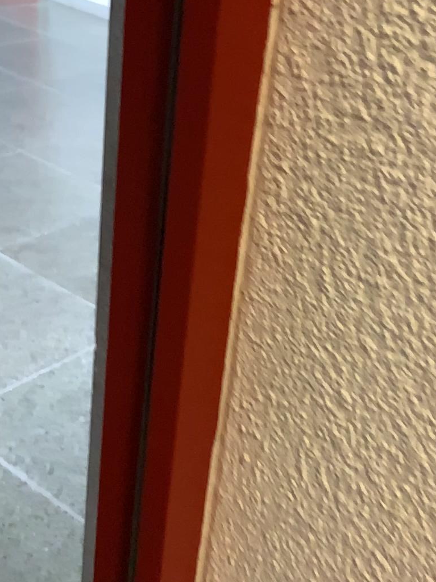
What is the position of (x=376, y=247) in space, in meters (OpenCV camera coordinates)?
(0.06, -0.02, 0.33)

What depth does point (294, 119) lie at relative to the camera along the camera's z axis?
33 cm

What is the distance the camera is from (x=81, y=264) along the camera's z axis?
3258 mm

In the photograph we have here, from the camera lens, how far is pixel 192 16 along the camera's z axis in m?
0.31

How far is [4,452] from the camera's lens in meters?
2.31

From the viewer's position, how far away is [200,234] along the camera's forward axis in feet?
1.14

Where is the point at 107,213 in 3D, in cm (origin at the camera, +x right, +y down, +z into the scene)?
(-5, -3, 41)

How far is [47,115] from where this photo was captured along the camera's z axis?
4.46 m

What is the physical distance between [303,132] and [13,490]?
2011 millimetres

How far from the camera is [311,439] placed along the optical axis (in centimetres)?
38

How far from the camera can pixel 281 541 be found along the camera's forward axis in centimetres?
42

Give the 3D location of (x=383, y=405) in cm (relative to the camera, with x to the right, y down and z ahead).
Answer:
(6, 4, 35)

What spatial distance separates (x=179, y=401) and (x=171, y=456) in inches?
1.4

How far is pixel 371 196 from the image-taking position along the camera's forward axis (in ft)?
1.06

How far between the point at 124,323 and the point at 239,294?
60 mm
